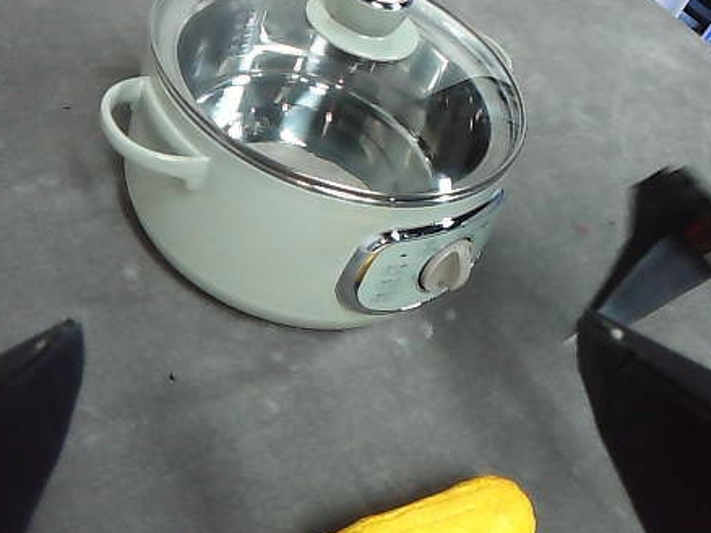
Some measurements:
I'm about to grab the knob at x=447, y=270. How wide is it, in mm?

35 mm

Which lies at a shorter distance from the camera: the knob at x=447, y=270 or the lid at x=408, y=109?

the knob

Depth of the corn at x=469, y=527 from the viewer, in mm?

380 mm

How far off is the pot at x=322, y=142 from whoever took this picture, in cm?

57.8 cm

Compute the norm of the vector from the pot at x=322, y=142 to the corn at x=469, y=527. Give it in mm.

300 mm

